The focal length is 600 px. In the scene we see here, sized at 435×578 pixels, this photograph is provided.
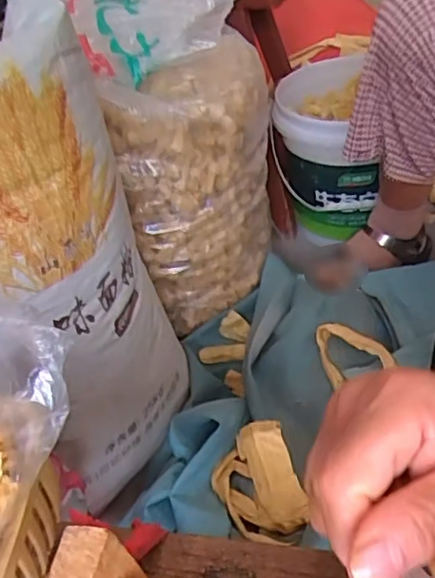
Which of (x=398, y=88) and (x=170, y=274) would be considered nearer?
(x=398, y=88)

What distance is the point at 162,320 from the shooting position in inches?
29.89

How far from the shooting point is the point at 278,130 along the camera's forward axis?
1030mm

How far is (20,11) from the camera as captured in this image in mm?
503

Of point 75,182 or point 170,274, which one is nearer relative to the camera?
point 75,182

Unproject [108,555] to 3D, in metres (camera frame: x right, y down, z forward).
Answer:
(-0.043, 0.105, 0.236)

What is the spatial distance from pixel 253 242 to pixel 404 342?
0.281m

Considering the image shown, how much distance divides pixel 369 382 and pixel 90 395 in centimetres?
45.9

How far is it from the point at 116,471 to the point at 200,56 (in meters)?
0.538

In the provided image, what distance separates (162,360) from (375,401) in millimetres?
554

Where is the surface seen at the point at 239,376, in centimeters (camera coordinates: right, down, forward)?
(3.3, 13.0, 87.7)

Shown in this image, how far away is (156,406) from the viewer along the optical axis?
73.4 cm

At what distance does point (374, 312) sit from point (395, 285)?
2.29 inches

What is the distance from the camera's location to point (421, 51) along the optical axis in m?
0.699

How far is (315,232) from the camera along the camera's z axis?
3.632ft

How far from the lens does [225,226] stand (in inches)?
33.84

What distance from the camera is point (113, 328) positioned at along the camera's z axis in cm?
62.4

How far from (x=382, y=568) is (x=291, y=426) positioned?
0.592 metres

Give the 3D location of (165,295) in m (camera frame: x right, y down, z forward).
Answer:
(-0.075, 0.010, 0.883)

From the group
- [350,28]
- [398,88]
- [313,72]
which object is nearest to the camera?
[398,88]

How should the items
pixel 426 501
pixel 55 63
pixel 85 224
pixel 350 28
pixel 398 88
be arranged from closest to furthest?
pixel 426 501 < pixel 55 63 < pixel 85 224 < pixel 398 88 < pixel 350 28

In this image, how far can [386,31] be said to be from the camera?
2.343ft

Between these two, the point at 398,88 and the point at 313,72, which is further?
the point at 313,72
